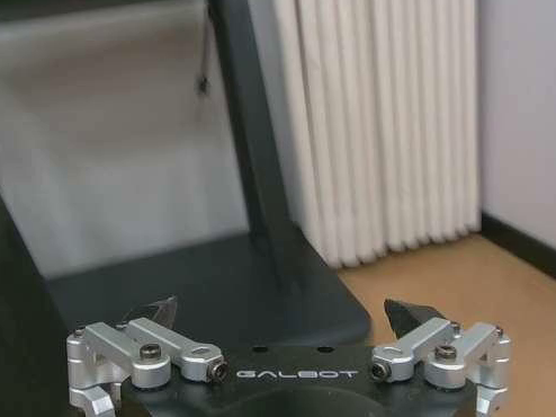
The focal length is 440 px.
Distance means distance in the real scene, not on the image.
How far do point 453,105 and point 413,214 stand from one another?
0.226 metres

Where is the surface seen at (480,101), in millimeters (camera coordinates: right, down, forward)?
(400, -211, 883)

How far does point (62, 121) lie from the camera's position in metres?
0.848

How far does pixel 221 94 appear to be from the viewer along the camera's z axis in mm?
902

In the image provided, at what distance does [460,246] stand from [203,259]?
551 millimetres

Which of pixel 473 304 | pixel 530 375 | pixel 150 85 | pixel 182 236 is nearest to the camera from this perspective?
pixel 530 375

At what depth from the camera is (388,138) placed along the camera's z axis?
0.852 m

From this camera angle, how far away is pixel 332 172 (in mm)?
843

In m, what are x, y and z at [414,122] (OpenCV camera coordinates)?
(0.261, -0.165, 0.851)

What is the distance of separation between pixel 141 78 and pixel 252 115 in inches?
12.84

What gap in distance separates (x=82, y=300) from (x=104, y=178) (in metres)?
0.256

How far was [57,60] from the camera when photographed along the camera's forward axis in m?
0.812

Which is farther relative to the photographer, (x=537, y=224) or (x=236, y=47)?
(x=537, y=224)

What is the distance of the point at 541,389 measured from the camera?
595 mm

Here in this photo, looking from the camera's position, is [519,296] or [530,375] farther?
[519,296]

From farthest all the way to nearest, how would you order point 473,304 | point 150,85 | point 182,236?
point 182,236, point 150,85, point 473,304

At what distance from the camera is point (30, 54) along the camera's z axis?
79.8cm

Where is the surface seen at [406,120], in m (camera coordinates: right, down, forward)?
(0.245, -0.169, 0.846)

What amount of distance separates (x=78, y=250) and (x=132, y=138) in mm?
276

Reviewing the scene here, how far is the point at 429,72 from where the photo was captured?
824 mm

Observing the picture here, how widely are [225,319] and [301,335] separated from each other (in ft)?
0.418

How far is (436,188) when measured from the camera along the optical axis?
0.904 meters

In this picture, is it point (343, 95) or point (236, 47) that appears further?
point (343, 95)
